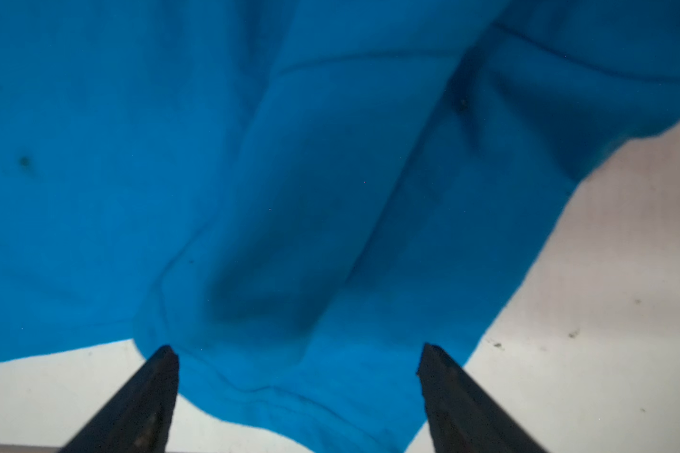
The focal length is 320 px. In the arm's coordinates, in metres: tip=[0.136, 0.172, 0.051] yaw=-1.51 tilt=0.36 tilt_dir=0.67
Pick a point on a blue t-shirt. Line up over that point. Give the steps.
Blue t-shirt: pixel (253, 118)
Going straight down, the gripper lands at: (313, 290)
Error right in the picture ≈ -0.022 m
Error up in the picture ≈ 0.066 m
Picture right, in the arm's axes = (cos(yaw), sin(yaw)) = (cos(-1.51), sin(-1.51)) = (0.061, -0.998)
Picture up, in the arm's axes = (-sin(yaw), cos(yaw)) = (0.998, 0.061)
Move = error right × picture right + error up × picture up = -0.022 × (0.061, -0.998) + 0.066 × (0.998, 0.061) = (0.065, 0.026) m
New position = tip + move = (0.136, 0.172) + (0.065, 0.026) = (0.201, 0.198) m
Distance to move = √(0.065² + 0.026²) = 0.070 m
Lined up before the move (within 0.02 m)? 0.070 ≥ 0.02, so no
